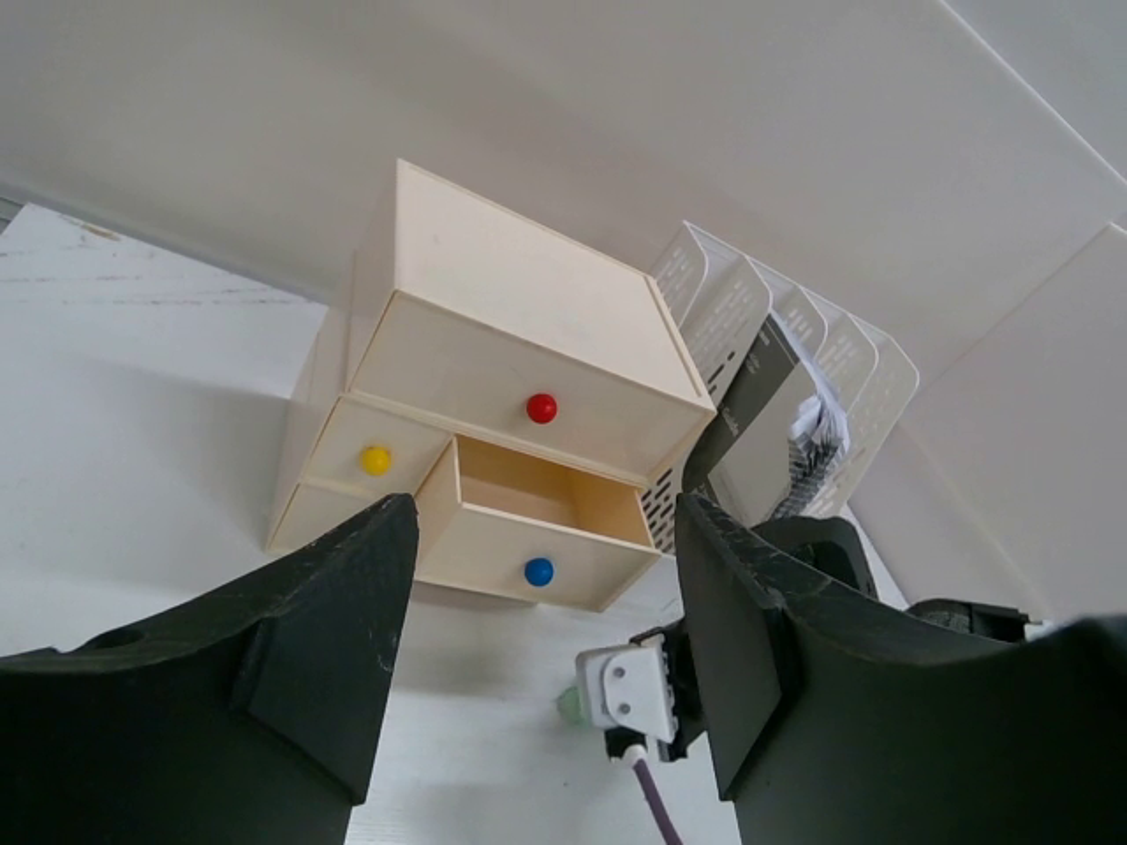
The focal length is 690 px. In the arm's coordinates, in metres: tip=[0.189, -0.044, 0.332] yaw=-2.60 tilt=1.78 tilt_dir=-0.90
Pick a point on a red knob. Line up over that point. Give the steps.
Red knob: pixel (543, 407)
Where the gripper would land: below the picture
Gap right in the picture ≈ 0.064 m
Gap up in the picture ≈ 0.238 m
Picture right, in the arm's axes = (cos(yaw), sin(yaw)) = (cos(-2.60), sin(-2.60)) = (-0.857, -0.516)
Picture up, in the arm's axes = (-sin(yaw), cos(yaw)) = (0.516, -0.857)
Move = gap right × picture right + gap up × picture up = 0.064 × (-0.857, -0.516) + 0.238 × (0.516, -0.857) = (0.068, -0.237) m
New position = tip + move = (0.189, -0.044) + (0.068, -0.237) = (0.257, -0.281) m
Length of the move = √(0.068² + (-0.237)²) = 0.247 m
Lined up before moving (within 0.02 m)? 0.247 ≥ 0.02, so no
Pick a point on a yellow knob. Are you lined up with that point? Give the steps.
Yellow knob: pixel (374, 462)
Where the gripper would land: below the picture
Gap right in the picture ≈ -0.011 m
Gap up in the picture ≈ 0.226 m
Picture right, in the arm's axes = (cos(yaw), sin(yaw)) = (cos(-2.60), sin(-2.60)) = (-0.857, -0.516)
Picture up, in the arm's axes = (-sin(yaw), cos(yaw)) = (0.516, -0.857)
Move = gap right × picture right + gap up × picture up = -0.011 × (-0.857, -0.516) + 0.226 × (0.516, -0.857) = (0.126, -0.188) m
New position = tip + move = (0.189, -0.044) + (0.126, -0.188) = (0.315, -0.232) m
Length of the move = √(0.126² + (-0.188)²) = 0.226 m
Lined up (within 0.02 m)? 0.226 ≥ 0.02, so no
